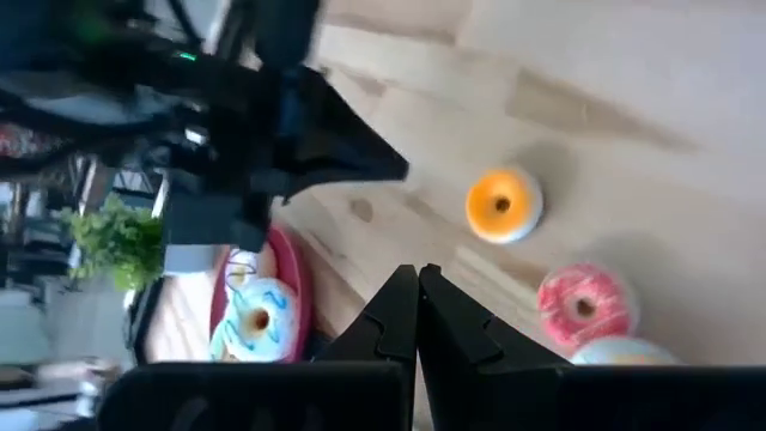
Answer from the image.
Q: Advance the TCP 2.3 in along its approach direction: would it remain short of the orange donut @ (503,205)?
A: yes
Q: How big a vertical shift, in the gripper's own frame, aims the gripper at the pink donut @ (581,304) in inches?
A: 2.3 down
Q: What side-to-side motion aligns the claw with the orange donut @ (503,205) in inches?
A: 2.6 to the right
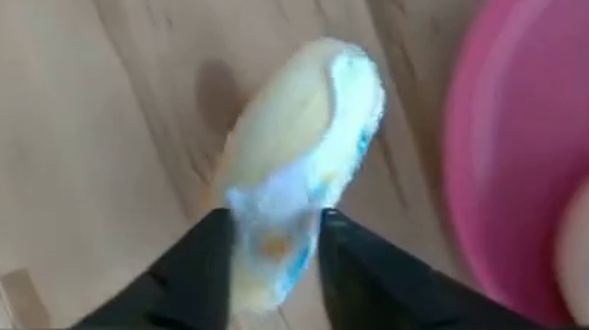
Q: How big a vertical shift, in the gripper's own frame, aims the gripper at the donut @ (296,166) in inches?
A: 0.6 up
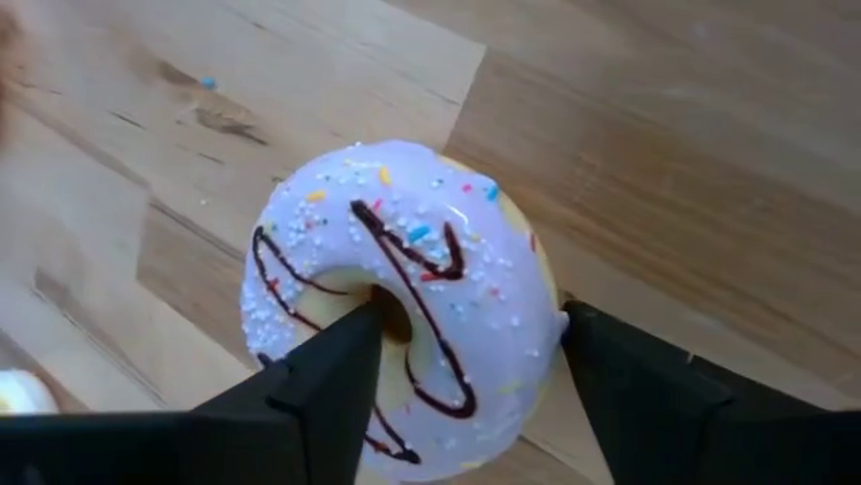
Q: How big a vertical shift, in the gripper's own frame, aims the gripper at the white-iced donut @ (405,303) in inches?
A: 0.5 up
